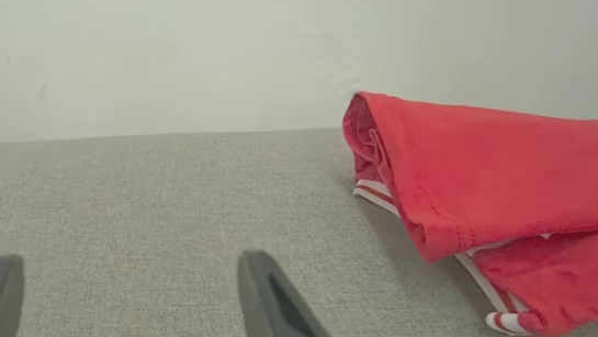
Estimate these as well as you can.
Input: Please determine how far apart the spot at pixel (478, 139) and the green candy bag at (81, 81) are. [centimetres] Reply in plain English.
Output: I can't spot any green candy bag.
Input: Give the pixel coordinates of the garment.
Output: (588, 204)
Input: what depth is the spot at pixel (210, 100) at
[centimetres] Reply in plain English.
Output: In this image, the depth of the spot at pixel (210, 100) is roughly 62.5 cm.
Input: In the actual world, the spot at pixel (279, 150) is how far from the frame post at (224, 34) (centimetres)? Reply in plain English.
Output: I can't tell, because I don't see any frame post.
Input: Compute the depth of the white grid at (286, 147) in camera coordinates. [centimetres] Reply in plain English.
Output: I don't see any white grid in this image.
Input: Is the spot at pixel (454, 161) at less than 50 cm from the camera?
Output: yes
